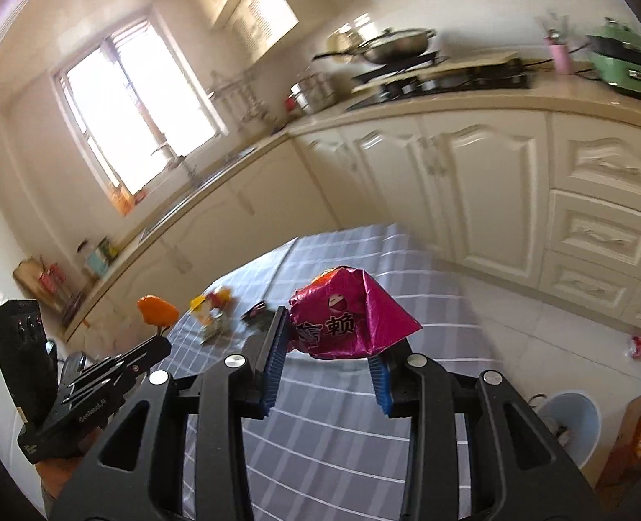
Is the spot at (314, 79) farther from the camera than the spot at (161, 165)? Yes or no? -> no
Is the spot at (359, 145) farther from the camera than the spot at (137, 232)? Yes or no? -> no
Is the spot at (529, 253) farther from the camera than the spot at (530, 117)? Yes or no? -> yes
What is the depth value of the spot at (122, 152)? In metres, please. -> 1.31 m
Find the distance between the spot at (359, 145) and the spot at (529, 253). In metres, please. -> 0.79 m
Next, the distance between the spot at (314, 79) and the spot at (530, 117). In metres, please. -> 1.32 m
